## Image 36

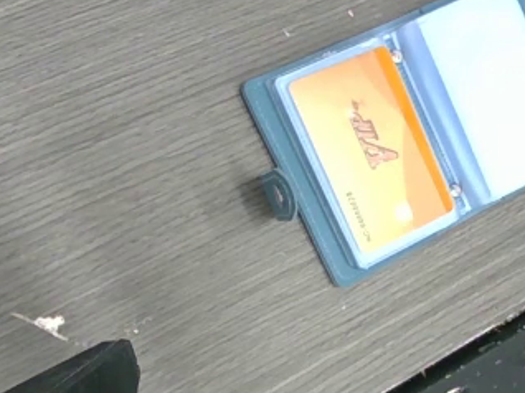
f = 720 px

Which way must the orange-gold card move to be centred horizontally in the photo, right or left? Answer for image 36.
Left
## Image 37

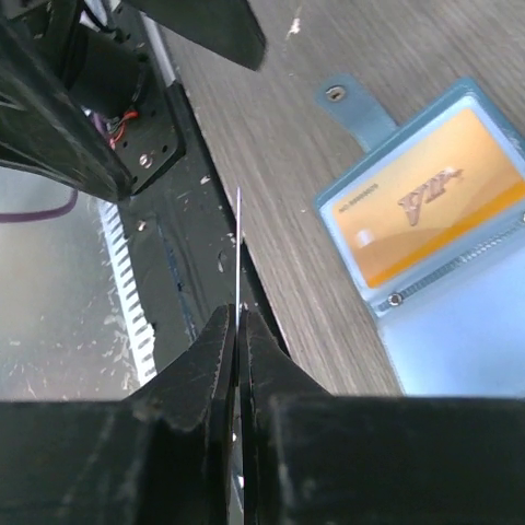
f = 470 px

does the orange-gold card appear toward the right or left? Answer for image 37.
Right
